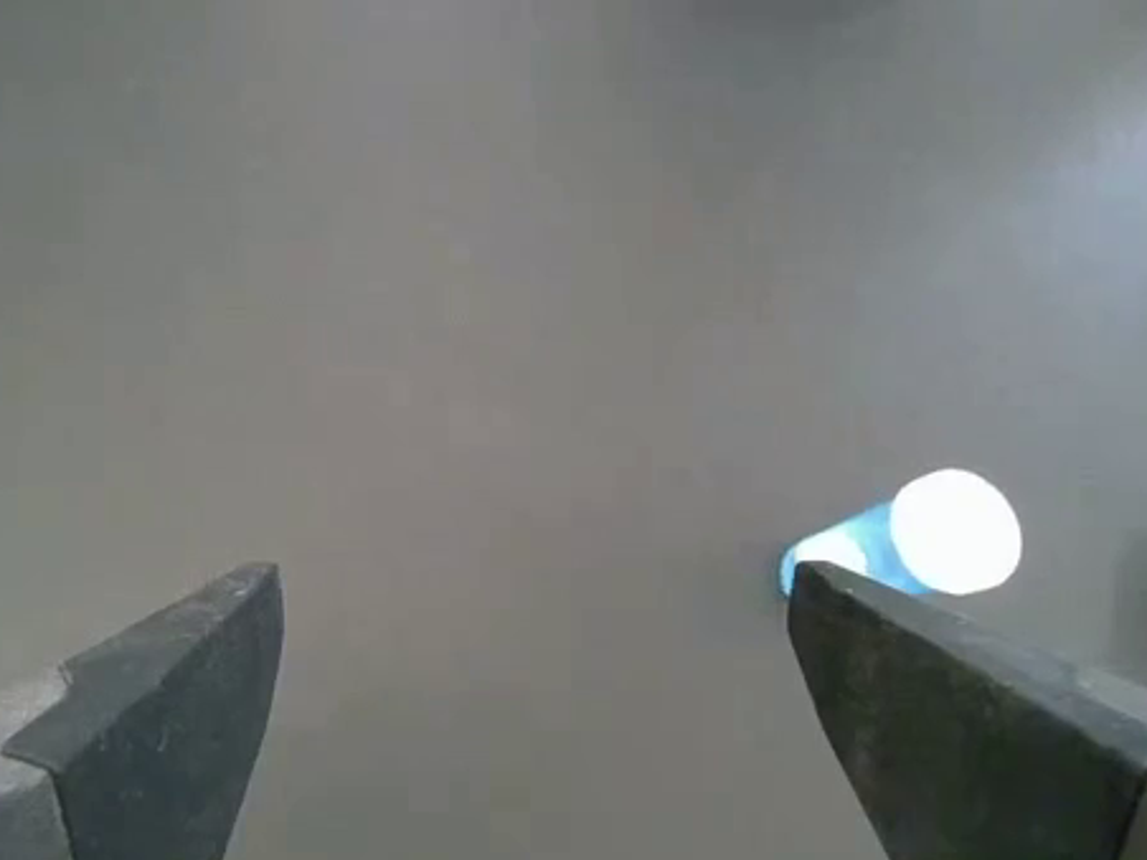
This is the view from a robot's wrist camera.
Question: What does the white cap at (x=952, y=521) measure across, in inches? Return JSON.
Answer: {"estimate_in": 1.1}

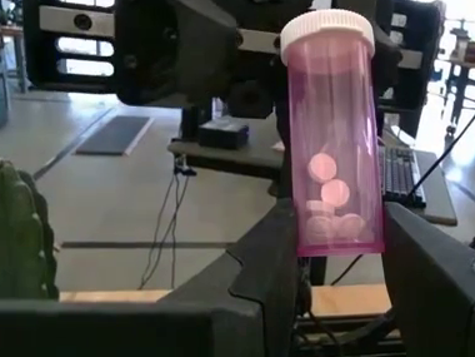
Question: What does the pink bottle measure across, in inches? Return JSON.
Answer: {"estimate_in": 0.9}

